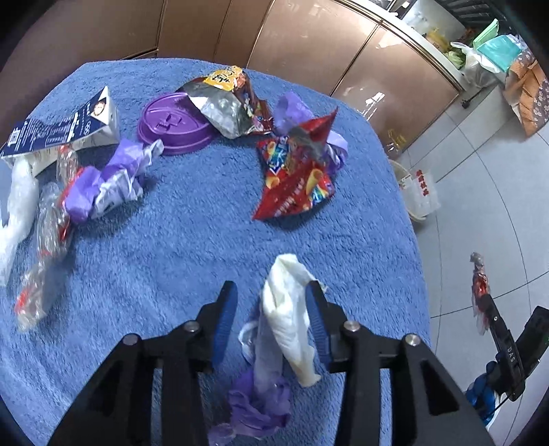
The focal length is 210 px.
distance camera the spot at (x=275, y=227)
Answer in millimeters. Maybe 165 millimeters.
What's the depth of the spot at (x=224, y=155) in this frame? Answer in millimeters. Roughly 180 millimeters from the viewpoint.
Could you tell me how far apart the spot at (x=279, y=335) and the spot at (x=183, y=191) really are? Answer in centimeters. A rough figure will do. roughly 12 centimeters
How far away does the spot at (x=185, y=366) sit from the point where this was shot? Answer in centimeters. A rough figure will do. Looks like 5 centimeters.
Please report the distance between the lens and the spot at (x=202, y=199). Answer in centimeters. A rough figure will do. I'd estimate 15 centimeters.
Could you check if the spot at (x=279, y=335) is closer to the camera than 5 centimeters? No
